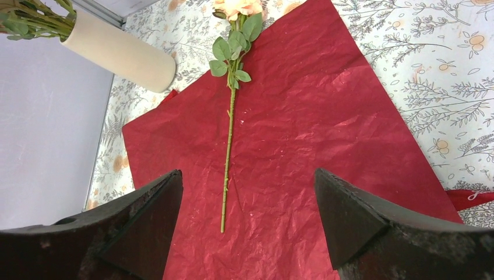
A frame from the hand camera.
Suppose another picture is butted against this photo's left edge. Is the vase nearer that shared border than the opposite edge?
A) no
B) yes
B) yes
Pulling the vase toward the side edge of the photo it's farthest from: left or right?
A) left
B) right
B) right
